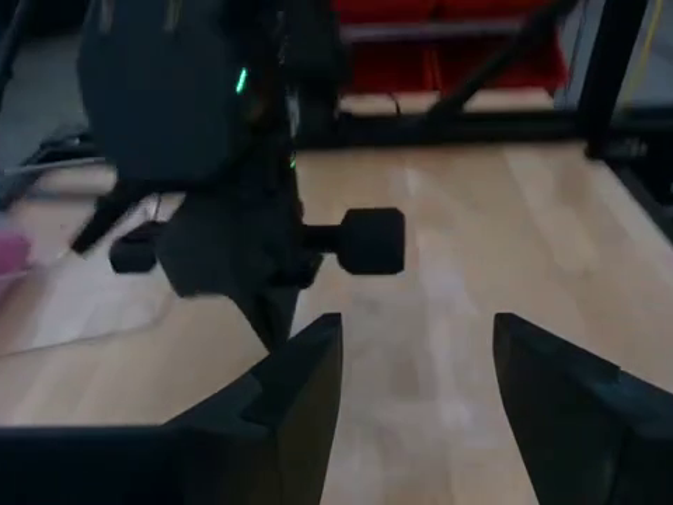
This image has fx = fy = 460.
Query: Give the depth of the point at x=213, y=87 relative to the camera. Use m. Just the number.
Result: 0.170
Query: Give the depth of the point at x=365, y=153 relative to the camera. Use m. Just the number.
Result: 0.599
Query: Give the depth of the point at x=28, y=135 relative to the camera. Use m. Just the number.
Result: 2.629
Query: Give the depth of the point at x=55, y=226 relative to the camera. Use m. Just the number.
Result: 0.522
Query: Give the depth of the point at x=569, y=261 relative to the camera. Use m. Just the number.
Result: 0.405
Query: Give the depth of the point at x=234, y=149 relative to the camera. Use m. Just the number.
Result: 0.183
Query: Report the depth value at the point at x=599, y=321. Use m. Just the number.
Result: 0.348
